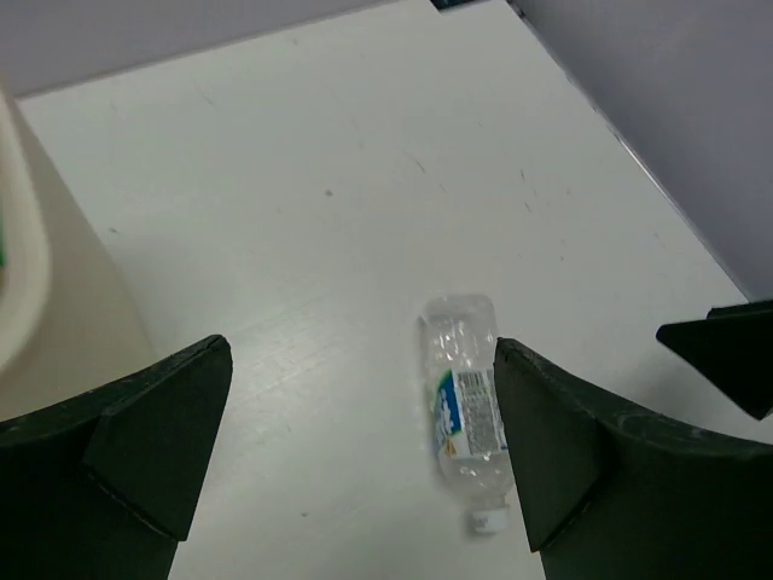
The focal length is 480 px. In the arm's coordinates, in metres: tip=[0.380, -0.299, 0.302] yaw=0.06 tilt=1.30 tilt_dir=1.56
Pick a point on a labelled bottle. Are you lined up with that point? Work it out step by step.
Labelled bottle: pixel (460, 332)
Where the gripper would land, going straight down: (294, 443)
Offset right in the image ≈ 0.155 m
Offset up in the image ≈ 0.108 m
Image right, in the arm's axes = (cos(yaw), sin(yaw)) = (cos(0.06), sin(0.06)) = (0.998, 0.060)
Image up, in the arm's axes = (-sin(yaw), cos(yaw)) = (-0.060, 0.998)
Move = offset right × image right + offset up × image up = 0.155 × (0.998, 0.060) + 0.108 × (-0.060, 0.998) = (0.148, 0.117) m
Goal = tip + move = (0.380, -0.299) + (0.148, 0.117) = (0.528, -0.182) m
Length of the move = √(0.148² + 0.117²) = 0.189 m
Lined up (within 0.02 m)? 0.189 ≥ 0.02, so no
